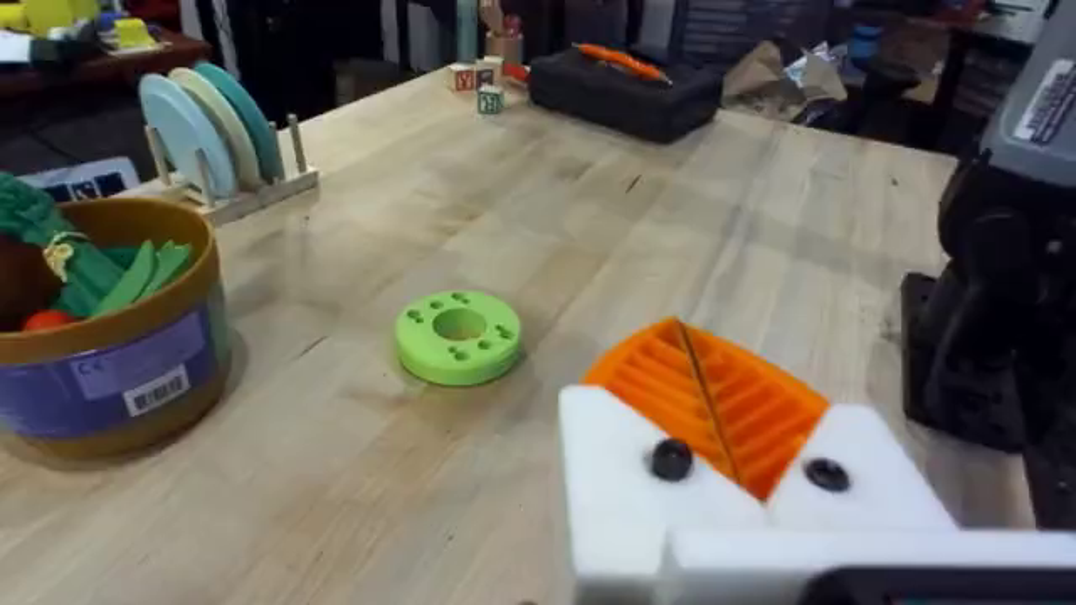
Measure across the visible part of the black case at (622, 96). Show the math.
Physical span ≈ 26.4 cm
Opposite edges: (528, 83), (714, 110)
Span in pixels = √((714 - 528)² + (110 - 83)²) = 188 px
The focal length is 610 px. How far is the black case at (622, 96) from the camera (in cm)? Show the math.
Distance = focal length · physical span / span in pixels = 610 · 26.4 / 188 = 85.7 cm
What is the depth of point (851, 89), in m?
1.59
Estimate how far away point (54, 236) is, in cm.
33.7
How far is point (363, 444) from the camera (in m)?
0.36
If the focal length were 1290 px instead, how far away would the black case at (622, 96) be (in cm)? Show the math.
Distance = focal length · physical span / span in pixels = 1290 · 26.4 / 188 = 181.1 cm
